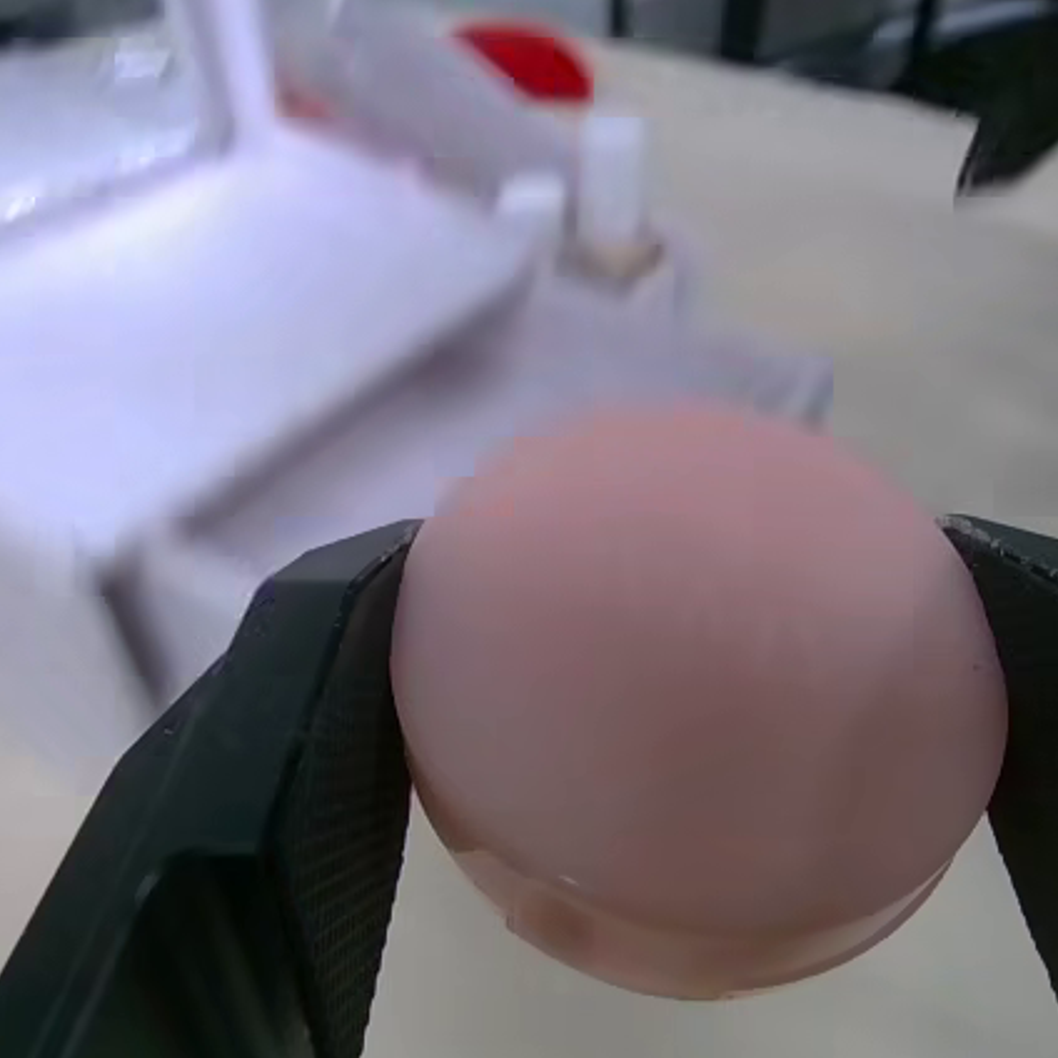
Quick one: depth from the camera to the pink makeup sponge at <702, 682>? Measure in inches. 3.1in.
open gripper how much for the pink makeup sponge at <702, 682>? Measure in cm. 5.1cm.
